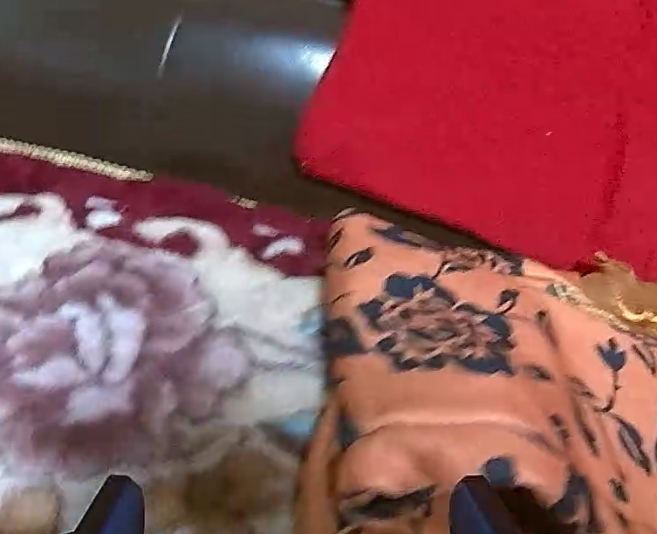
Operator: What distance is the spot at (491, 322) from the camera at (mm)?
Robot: 233 mm.
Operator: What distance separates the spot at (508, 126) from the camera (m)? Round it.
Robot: 0.37 m.
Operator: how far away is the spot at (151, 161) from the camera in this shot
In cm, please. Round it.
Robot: 37 cm.
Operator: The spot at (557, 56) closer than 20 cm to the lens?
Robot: No.
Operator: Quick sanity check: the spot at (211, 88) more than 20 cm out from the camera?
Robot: Yes.
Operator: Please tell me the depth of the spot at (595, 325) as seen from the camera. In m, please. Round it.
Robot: 0.26 m.
